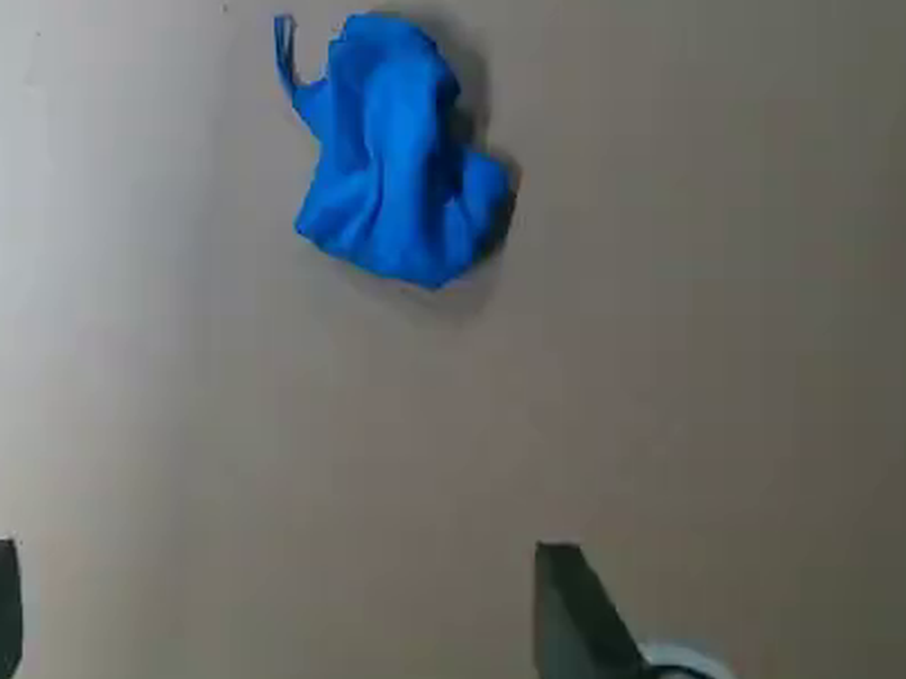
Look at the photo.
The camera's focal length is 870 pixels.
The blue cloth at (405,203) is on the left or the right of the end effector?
Right

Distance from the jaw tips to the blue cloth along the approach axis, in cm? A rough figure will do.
35 cm

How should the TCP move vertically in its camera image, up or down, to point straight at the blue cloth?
Up

